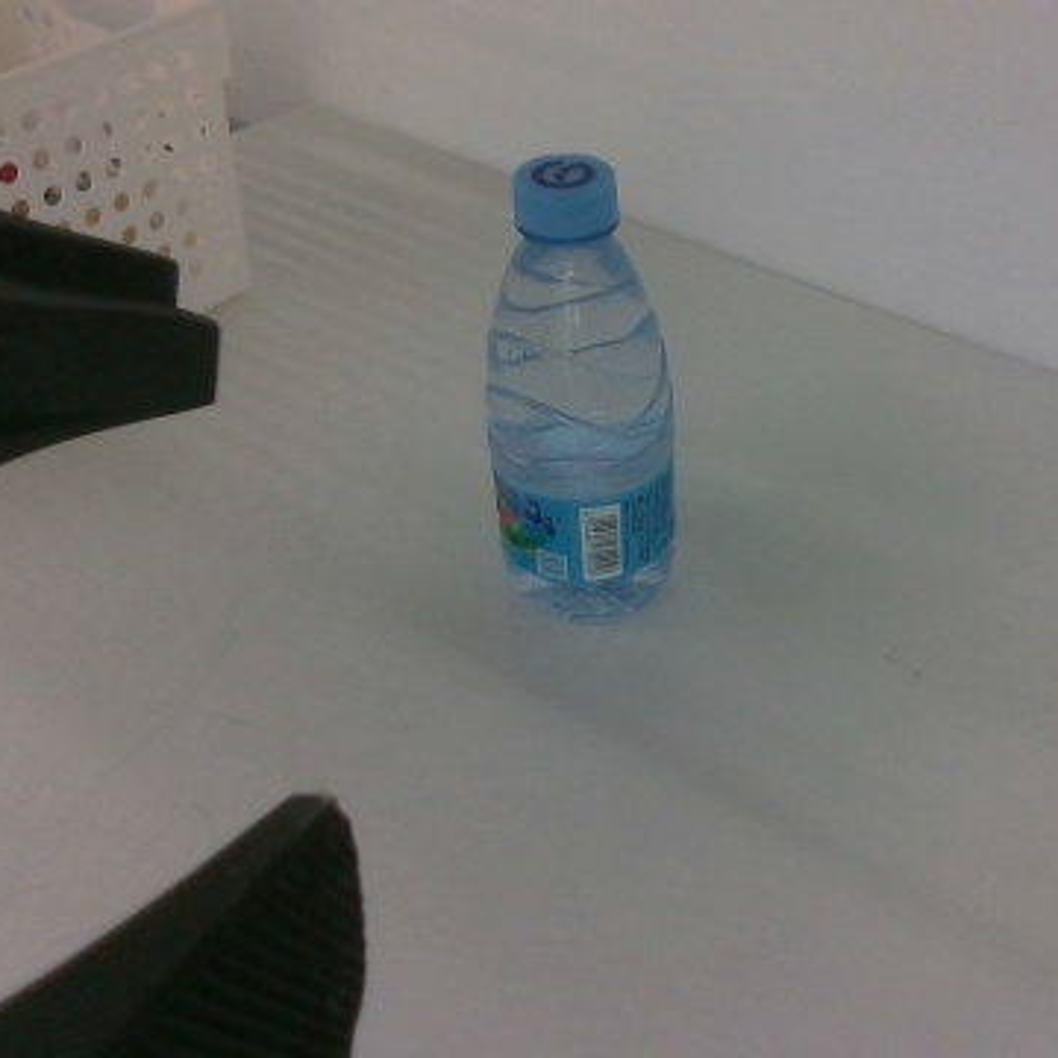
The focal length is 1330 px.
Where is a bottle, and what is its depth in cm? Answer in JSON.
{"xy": [577, 348], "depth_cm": 40.4}
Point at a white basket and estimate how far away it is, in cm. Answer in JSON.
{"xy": [48, 101], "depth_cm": 51.7}
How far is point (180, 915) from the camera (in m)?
0.09
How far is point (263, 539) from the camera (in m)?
0.54
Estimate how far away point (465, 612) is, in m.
0.51
